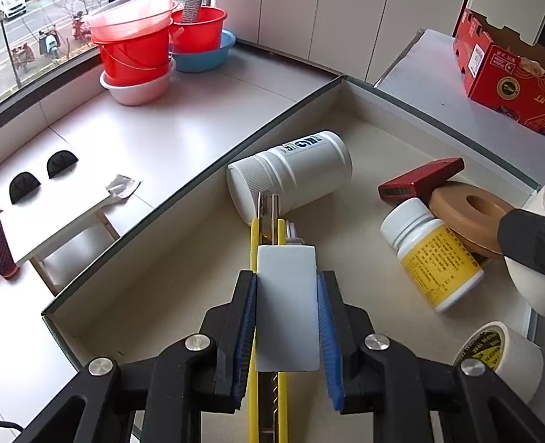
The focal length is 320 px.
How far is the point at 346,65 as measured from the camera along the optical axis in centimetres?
126.0

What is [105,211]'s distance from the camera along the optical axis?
2.772 feet

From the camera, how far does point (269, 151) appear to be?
0.18 meters

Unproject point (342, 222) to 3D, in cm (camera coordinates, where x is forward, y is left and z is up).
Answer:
(20.0, -4.4, -0.1)

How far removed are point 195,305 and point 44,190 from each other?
2.298 ft

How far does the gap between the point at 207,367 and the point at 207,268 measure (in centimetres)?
9.9

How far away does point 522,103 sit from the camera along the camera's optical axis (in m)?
0.31

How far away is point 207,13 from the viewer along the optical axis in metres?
1.27

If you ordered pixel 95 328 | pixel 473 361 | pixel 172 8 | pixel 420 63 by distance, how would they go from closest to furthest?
pixel 473 361, pixel 95 328, pixel 420 63, pixel 172 8

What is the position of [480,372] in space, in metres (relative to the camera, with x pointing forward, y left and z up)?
(0.061, -0.050, -0.038)

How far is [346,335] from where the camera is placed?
0.264 feet

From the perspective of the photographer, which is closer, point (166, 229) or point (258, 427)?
point (258, 427)

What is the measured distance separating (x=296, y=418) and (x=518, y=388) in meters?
0.10

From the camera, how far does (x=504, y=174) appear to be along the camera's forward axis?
218mm

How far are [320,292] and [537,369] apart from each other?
0.11 metres

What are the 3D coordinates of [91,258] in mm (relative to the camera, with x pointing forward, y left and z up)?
(743, 470, -103)

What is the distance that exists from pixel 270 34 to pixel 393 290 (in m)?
1.50

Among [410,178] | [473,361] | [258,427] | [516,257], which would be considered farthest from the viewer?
[410,178]

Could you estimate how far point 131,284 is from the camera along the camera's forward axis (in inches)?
6.28

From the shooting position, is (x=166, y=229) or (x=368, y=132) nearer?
(x=166, y=229)

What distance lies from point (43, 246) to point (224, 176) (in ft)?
1.97

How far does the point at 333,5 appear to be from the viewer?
3.546 feet

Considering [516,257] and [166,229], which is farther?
[166,229]
